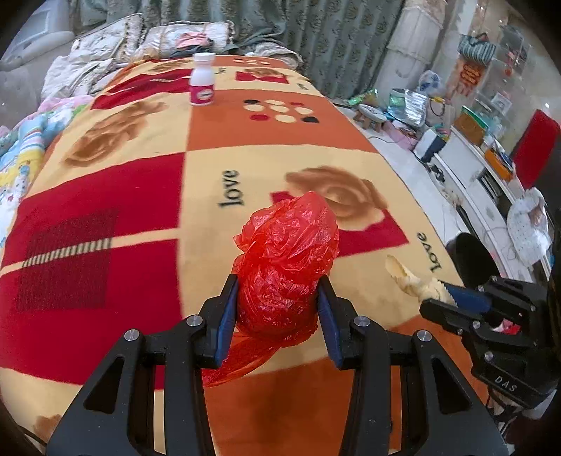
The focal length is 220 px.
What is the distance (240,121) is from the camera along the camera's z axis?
323 millimetres

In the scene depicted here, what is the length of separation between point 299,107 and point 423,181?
4.625ft

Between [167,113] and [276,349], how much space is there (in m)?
0.394

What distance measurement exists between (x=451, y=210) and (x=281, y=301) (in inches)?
67.22

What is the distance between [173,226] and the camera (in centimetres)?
19.0

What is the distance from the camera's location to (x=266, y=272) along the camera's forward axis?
100mm

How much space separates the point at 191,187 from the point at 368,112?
71.98 inches

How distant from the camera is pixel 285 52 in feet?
2.953

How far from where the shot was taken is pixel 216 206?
21.4cm

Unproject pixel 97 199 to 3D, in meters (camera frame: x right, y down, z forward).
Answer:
(-0.212, -0.035, 0.187)

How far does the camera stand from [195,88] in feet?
1.045

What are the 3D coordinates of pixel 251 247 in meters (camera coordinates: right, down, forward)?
(-0.013, 0.009, 0.107)

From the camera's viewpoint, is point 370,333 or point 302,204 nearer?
point 370,333

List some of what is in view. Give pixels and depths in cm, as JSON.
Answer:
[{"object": "pink label", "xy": [202, 95], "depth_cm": 33.2}, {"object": "patterned blanket", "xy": [245, 140], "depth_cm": 28.9}, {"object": "crumpled red plastic bag", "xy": [288, 260], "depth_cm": 10.0}]

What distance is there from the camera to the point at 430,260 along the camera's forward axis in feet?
0.736

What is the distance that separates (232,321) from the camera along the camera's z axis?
0.305 feet

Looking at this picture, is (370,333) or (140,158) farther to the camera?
(140,158)

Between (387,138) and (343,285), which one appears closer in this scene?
(343,285)
